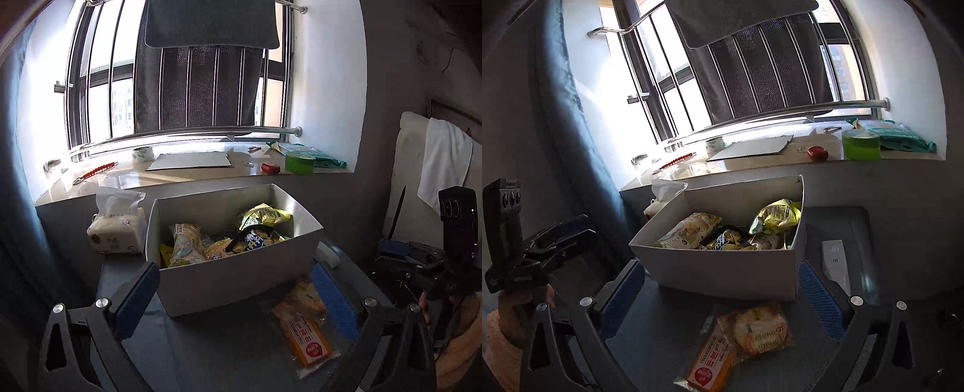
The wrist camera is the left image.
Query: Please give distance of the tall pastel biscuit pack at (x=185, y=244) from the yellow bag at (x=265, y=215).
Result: around 0.179 metres
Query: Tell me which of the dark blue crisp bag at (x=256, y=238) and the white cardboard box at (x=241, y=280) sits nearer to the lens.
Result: the white cardboard box
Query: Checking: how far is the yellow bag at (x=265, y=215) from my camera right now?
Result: around 0.390 metres
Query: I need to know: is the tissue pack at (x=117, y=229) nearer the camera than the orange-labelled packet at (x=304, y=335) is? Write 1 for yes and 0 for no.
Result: 0
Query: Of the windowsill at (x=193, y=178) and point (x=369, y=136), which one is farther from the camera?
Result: point (x=369, y=136)
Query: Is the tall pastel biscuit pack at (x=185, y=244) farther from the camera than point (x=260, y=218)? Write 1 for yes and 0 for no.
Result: 0
